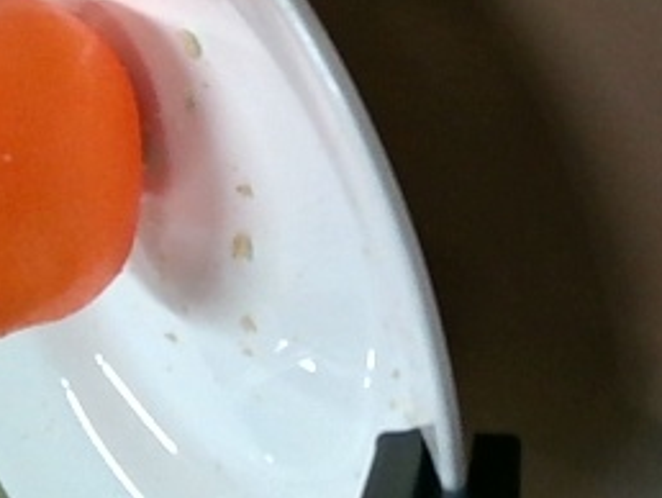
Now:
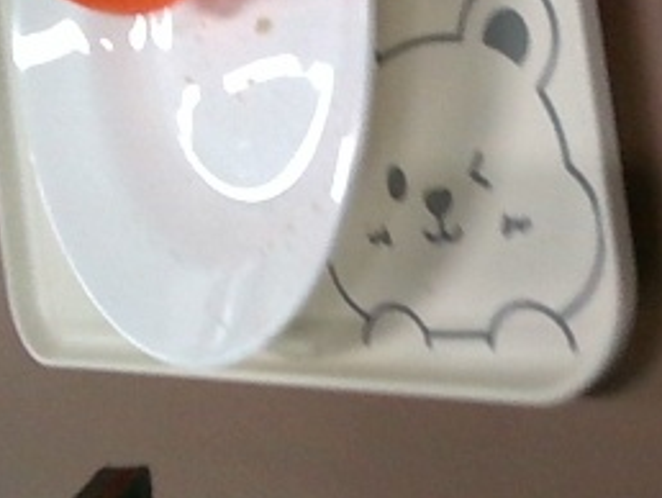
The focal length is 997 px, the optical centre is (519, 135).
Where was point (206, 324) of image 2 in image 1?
out of view
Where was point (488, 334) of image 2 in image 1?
out of view
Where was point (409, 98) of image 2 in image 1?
out of view
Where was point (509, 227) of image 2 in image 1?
out of view
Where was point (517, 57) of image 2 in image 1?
out of view
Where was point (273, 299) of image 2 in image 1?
out of view
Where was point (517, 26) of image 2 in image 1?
out of view
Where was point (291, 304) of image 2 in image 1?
out of view
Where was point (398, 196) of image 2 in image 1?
out of view
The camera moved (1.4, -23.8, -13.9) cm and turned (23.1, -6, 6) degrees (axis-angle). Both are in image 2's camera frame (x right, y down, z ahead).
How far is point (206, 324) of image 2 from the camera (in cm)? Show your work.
Same point in image 1: out of view, so can't triangulate
Depth by eye ≈ 33.9 cm
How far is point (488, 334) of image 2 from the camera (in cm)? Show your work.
Same point in image 1: out of view, so can't triangulate
Depth by eye ≈ 27.1 cm
